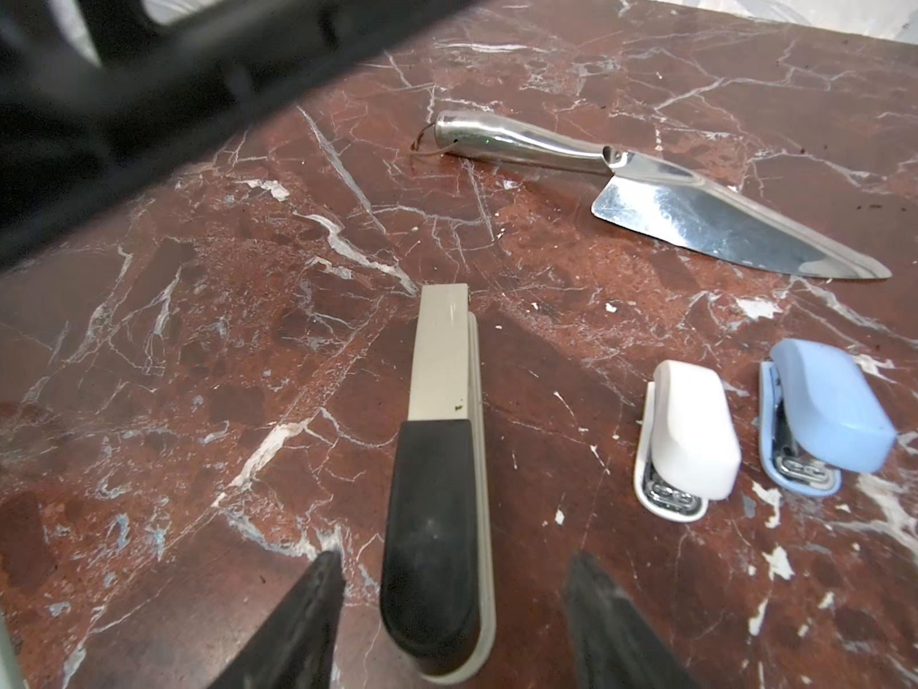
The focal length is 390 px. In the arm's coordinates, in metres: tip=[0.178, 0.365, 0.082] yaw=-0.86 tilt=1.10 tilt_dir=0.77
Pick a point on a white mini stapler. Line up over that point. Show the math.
White mini stapler: at (688, 441)
Going straight down, the gripper lands at: (448, 574)
Error right in the picture ≈ 0.084 m
Error up in the picture ≈ 0.041 m
Picture right, in the arm's axes = (cos(yaw), sin(yaw)) = (cos(-0.86), sin(-0.86)) = (0.652, -0.758)
Picture up, in the arm's axes = (-sin(yaw), cos(yaw)) = (0.758, 0.652)
Move = error right × picture right + error up × picture up = 0.084 × (0.652, -0.758) + 0.041 × (0.758, 0.652) = (0.086, -0.037) m
Goal = tip + move = (0.178, 0.365) + (0.086, -0.037) = (0.264, 0.328) m
Distance to move = √(0.086² + (-0.037)²) = 0.094 m
Lined up before moving (within 0.02 m)? 0.094 ≥ 0.02, so no
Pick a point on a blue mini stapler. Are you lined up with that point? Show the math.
Blue mini stapler: at (831, 405)
Going straight down, the gripper lands at: (448, 574)
Error right in the picture ≈ 0.142 m
Error up in the picture ≈ 0.053 m
Picture right, in the arm's axes = (cos(yaw), sin(yaw)) = (cos(-0.86), sin(-0.86)) = (0.652, -0.758)
Picture up, in the arm's axes = (-sin(yaw), cos(yaw)) = (0.758, 0.652)
Move = error right × picture right + error up × picture up = 0.142 × (0.652, -0.758) + 0.053 × (0.758, 0.652) = (0.133, -0.073) m
Goal = tip + move = (0.178, 0.365) + (0.133, -0.073) = (0.311, 0.292) m
Distance to move = √(0.133² + (-0.073)²) = 0.152 m
Lined up (within 0.02 m)? 0.152 ≥ 0.02, so no
